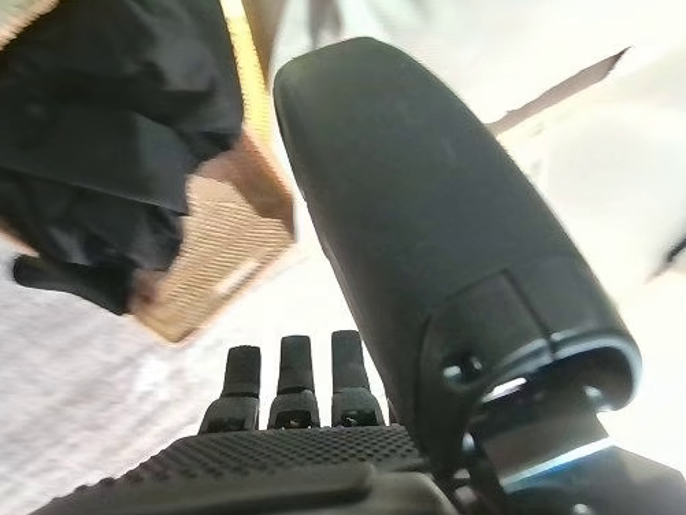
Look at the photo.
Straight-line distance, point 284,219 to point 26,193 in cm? approximately 43 cm
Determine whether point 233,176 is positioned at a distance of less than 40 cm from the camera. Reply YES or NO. NO
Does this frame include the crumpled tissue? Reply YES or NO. NO
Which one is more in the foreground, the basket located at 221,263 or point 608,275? the basket located at 221,263
